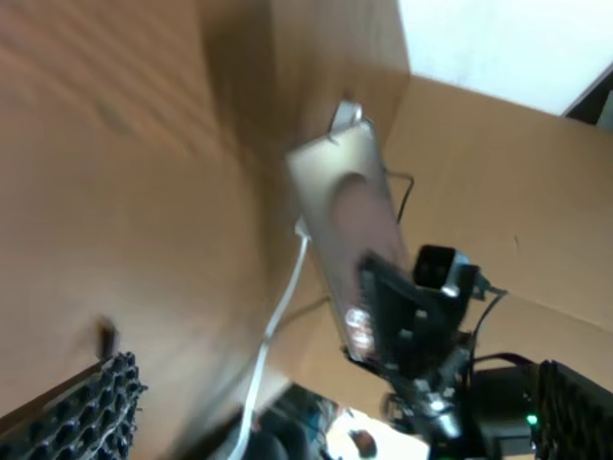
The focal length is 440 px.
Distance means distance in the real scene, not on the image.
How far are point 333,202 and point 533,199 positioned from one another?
830 mm

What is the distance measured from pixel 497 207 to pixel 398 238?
0.742 m

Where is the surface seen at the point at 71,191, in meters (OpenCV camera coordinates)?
(-0.135, -0.022, 0.263)

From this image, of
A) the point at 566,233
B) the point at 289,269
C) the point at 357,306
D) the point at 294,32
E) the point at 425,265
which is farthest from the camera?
the point at 566,233

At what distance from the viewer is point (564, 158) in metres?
0.927

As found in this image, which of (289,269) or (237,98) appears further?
(289,269)

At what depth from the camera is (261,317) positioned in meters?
0.673

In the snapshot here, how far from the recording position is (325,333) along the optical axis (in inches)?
41.24

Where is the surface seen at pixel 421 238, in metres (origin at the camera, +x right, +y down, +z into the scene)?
(0.277, 0.021, 1.023)

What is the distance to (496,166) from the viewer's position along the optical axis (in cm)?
97.5

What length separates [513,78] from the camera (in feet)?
2.798

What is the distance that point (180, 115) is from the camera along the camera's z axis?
1.068 ft

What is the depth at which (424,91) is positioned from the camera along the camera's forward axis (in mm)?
1032

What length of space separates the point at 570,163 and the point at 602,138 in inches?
3.39

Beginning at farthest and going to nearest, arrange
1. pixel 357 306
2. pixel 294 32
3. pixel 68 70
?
1. pixel 294 32
2. pixel 357 306
3. pixel 68 70

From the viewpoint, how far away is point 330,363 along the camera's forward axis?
1042mm

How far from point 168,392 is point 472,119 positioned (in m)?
0.865

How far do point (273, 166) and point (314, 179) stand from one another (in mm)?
238

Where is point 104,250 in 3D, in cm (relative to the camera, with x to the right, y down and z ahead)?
(-13.5, 1.4, 30.6)

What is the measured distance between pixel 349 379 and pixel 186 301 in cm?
69.0

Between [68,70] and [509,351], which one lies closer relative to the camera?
[68,70]

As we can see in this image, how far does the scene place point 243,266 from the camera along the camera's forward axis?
21.27 inches
